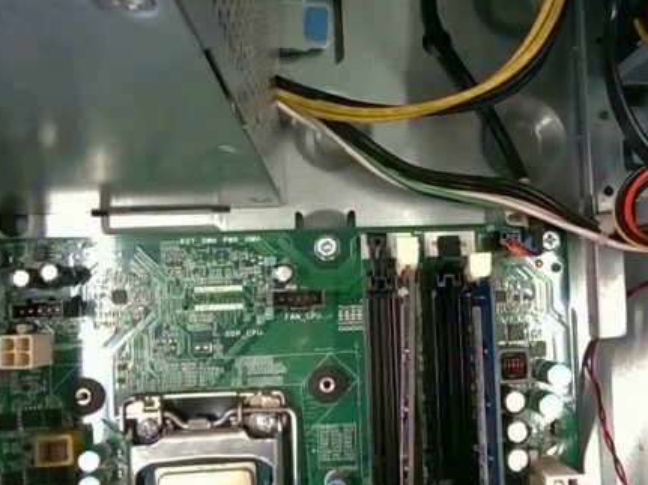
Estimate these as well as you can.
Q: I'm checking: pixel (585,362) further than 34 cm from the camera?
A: nope
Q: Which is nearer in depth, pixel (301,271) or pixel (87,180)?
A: I'd say pixel (87,180).
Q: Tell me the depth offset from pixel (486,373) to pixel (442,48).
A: Something like 4.4 cm.
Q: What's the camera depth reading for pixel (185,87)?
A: Pixel (185,87) sits about 9.0 cm away.
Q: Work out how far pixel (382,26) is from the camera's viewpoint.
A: Somewhere near 21.0 cm.
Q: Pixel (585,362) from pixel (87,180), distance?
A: That's roughly 16.4 cm.
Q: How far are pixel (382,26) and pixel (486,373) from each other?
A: Straight line: 12.4 cm.
